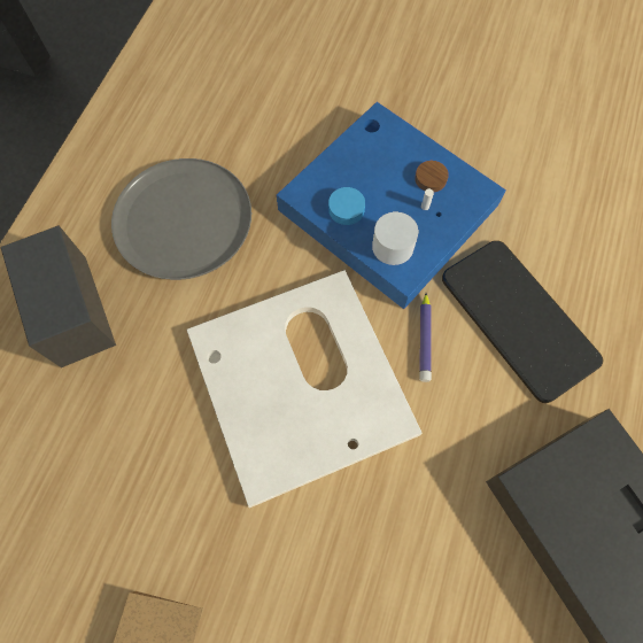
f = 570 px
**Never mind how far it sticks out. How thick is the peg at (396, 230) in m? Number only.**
0.038

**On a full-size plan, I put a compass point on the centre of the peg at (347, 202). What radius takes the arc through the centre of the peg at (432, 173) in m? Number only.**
0.089

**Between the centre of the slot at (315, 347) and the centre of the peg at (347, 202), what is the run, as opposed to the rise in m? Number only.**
0.136

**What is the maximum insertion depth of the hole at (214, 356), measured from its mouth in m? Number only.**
0.009

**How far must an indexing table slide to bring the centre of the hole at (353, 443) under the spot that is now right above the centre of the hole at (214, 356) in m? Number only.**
0.144

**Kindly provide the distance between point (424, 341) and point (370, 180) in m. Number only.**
0.166

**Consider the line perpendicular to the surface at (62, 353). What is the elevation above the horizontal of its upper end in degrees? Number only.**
0

